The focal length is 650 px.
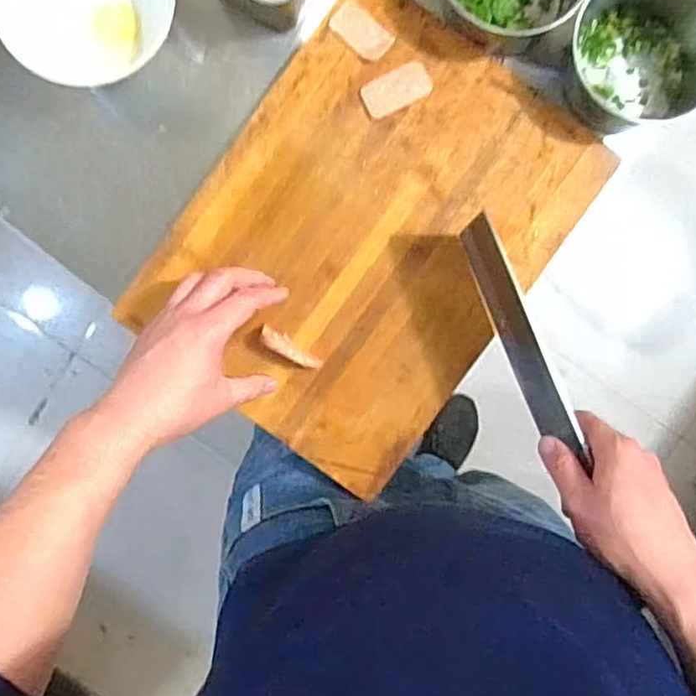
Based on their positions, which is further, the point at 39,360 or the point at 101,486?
the point at 39,360

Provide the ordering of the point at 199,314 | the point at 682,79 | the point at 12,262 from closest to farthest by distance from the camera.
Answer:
1. the point at 199,314
2. the point at 682,79
3. the point at 12,262

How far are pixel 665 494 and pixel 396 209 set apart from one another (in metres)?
0.326

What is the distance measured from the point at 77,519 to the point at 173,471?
113.4 centimetres

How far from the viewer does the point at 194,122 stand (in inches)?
24.40

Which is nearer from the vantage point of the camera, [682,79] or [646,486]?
[646,486]

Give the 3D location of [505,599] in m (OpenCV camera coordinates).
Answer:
(0.110, 0.174, 0.451)

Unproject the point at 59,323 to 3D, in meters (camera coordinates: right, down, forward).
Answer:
(-0.669, -0.060, 1.541)

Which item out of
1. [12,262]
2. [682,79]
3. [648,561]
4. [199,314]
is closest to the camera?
[648,561]

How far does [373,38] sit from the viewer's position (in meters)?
0.575

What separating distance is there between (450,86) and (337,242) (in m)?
0.176

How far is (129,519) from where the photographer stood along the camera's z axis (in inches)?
60.85

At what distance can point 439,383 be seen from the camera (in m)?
0.604

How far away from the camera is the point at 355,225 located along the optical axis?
1.953 ft

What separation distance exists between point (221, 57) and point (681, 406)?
1.316 m

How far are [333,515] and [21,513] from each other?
0.258m

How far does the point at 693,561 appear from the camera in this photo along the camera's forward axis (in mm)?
417

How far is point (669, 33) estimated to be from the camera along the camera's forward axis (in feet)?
1.859

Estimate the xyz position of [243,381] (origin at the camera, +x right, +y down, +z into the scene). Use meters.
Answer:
(-0.086, 0.027, 0.542)

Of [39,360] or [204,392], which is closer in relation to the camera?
[204,392]

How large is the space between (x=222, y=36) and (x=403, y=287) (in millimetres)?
294

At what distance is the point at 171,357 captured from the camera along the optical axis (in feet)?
1.603

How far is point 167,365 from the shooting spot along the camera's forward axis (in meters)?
0.487
